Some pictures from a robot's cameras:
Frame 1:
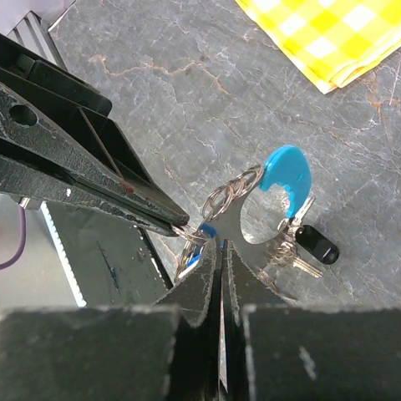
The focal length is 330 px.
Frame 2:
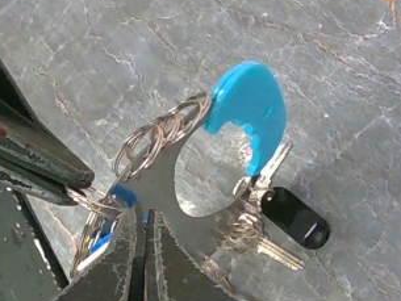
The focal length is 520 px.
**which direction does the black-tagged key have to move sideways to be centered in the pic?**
left

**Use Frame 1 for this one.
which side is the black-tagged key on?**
right

